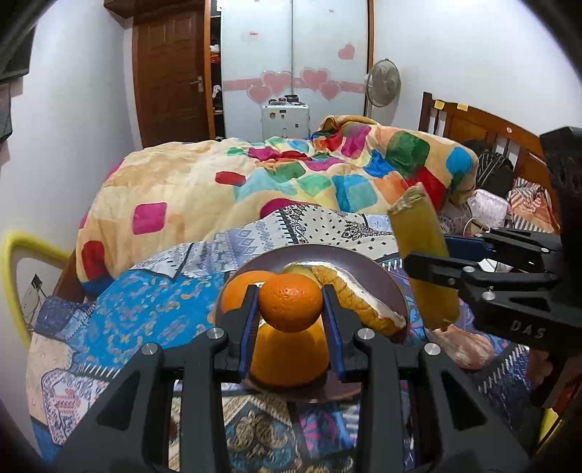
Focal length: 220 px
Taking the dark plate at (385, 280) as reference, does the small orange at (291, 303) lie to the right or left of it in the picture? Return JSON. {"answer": "left"}
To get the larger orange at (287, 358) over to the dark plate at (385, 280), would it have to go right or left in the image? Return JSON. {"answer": "right"}
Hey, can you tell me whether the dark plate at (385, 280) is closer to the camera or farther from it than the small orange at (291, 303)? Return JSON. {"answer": "farther"}
